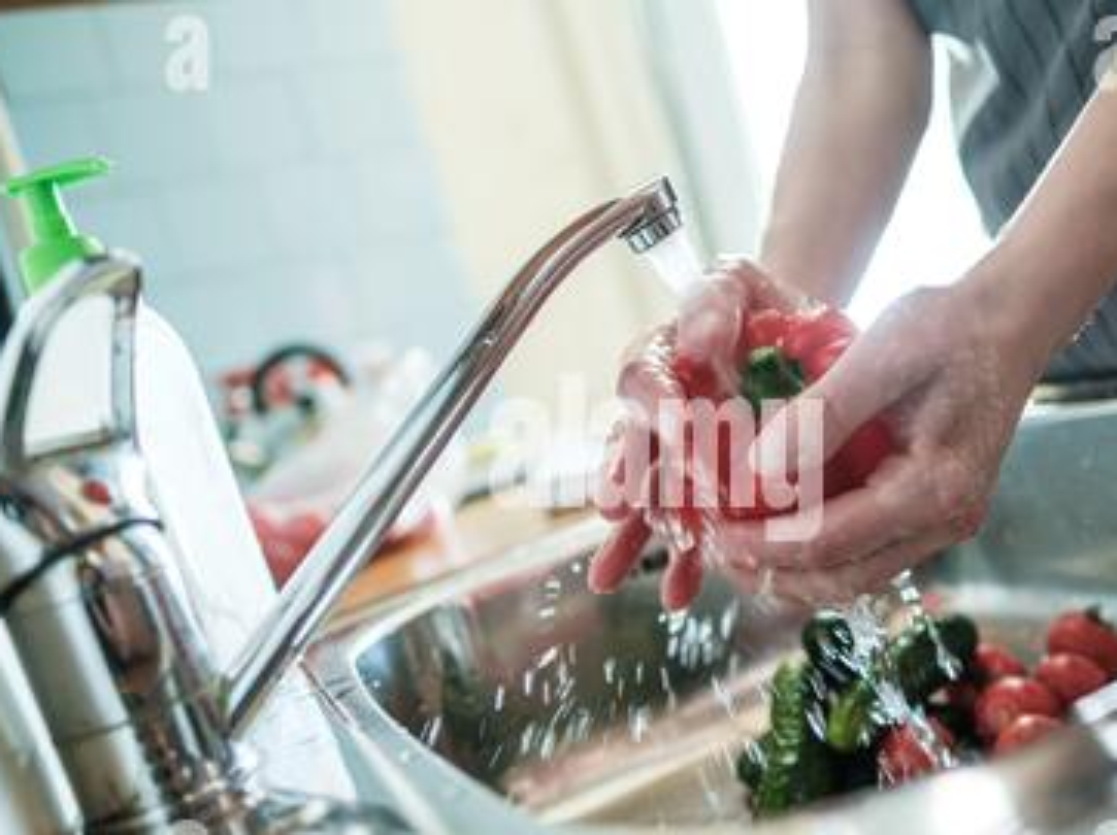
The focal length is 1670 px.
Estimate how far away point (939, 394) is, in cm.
59.0
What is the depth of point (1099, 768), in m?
0.46
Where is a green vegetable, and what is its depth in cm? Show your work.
Position in the image: (793, 746)
Endpoints: (790, 808), (796, 660)
Size in pixels = √((796 - 790)² + (808 - 660)²) = 148 px
Real size ≈ 6.5 cm
Depth = focal length × real size / size in pixels = 1670 × 6.5 / 148 = 73.3 cm
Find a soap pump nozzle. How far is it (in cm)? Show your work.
Position in the image: (54, 218)
Endpoints: (41, 286), (63, 162)
Size in pixels = √((63 - 41)² + (286 - 162)²) = 126 px
Real size ≈ 4.3 cm
Depth = focal length × real size / size in pixels = 1670 × 4.3 / 126 = 57.0 cm
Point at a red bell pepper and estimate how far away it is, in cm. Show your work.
Position in the image: (784, 378)
Endpoints: (771, 310), (827, 496)
Size in pixels = √((827 - 771)² + (496 - 310)²) = 194 px
Real size ≈ 7.5 cm
Depth = focal length × real size / size in pixels = 1670 × 7.5 / 194 = 64.6 cm
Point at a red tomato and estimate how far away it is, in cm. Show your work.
Position in the image: (1013, 703)
Endpoints: (976, 715), (1053, 694)
Size in pixels = √((1053 - 976)² + (715 - 694)²) = 80 px
Real size ≈ 3.6 cm
Depth = focal length × real size / size in pixels = 1670 × 3.6 / 80 = 75.2 cm
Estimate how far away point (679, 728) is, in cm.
85.6
